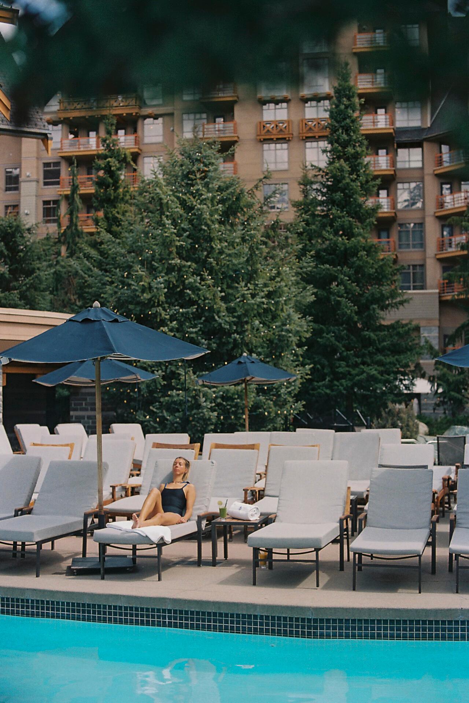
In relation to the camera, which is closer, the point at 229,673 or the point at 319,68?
the point at 319,68

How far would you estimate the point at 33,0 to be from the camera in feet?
4.56

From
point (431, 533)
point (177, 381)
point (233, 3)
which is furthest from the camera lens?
point (177, 381)

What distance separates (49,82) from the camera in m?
1.50

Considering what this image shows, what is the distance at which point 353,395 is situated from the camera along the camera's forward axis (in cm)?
2588

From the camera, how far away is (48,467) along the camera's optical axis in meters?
8.53

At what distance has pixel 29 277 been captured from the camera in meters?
31.9

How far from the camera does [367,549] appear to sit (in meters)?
6.45

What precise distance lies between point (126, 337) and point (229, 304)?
1075 centimetres

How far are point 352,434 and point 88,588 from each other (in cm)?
542

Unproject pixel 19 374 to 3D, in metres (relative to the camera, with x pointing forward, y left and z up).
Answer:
(20.86, 5.83, -0.62)

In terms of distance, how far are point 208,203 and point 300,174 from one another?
2123 centimetres

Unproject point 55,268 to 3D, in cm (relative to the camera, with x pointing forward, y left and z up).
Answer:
(3189, 744, 344)

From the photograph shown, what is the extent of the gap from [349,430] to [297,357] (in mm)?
5142

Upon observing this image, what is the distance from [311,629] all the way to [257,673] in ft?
1.98

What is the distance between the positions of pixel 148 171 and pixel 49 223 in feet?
22.7

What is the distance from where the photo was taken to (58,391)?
89.4ft

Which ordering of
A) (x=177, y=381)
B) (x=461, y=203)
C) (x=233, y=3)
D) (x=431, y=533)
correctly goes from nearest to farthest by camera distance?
(x=233, y=3), (x=431, y=533), (x=177, y=381), (x=461, y=203)

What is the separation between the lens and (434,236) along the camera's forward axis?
129ft

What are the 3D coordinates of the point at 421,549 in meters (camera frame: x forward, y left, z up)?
(6.41, -1.56, -1.65)

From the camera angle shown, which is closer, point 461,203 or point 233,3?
point 233,3

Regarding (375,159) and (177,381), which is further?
(375,159)

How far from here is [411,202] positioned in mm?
39500
